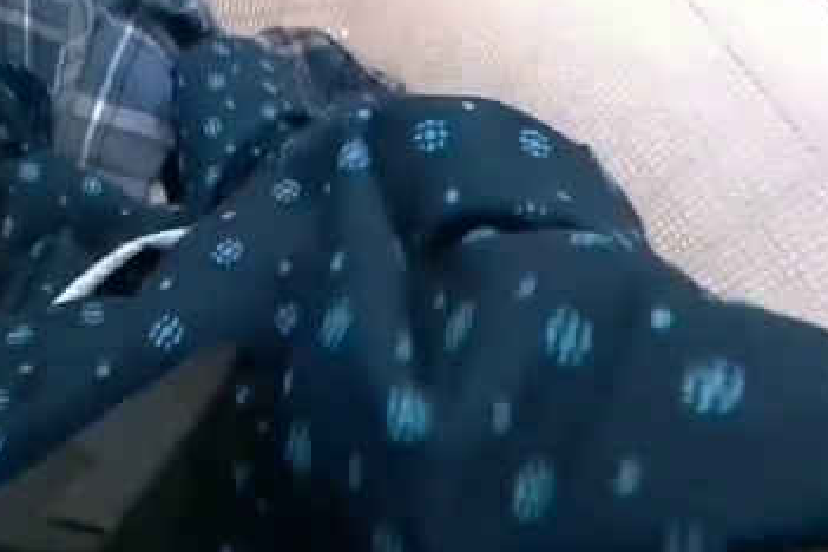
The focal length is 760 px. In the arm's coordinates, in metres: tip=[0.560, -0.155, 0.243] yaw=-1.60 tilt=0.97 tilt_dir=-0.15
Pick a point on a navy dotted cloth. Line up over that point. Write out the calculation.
Navy dotted cloth: at (336, 475)
Spot straight below the gripper: (386, 392)
Offset right in the image ≈ -0.011 m
Offset up in the image ≈ -0.016 m
Image right, in the arm's axes = (cos(yaw), sin(yaw)) = (cos(-1.60), sin(-1.60)) = (-0.029, -1.000)
Image up, in the arm's axes = (-sin(yaw), cos(yaw)) = (1.000, -0.029)
Move = offset right × image right + offset up × image up = -0.011 × (-0.029, -1.000) + (-0.016) × (1.000, -0.029) = (-0.016, 0.011) m
Target = tip + move = (0.560, -0.155) + (-0.016, 0.011) = (0.544, -0.144) m
Length of the move = √((-0.016)² + 0.011²) = 0.019 m
Lined up before moving (within 0.02 m)? 0.019 < 0.02, so yes
